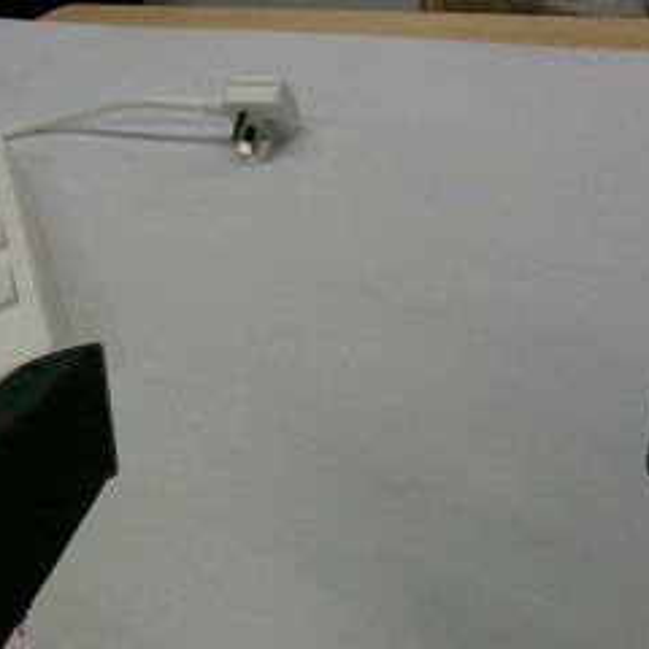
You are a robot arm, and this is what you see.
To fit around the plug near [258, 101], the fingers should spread 39 millimetres.
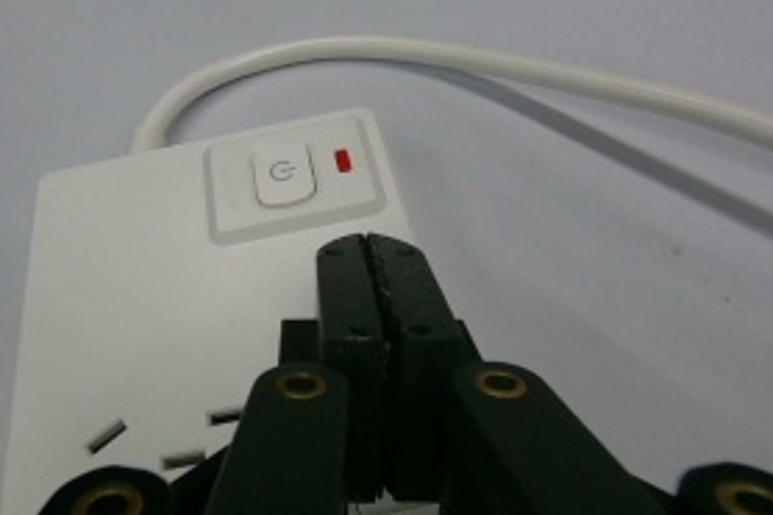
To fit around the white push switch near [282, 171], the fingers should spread 12 millimetres.
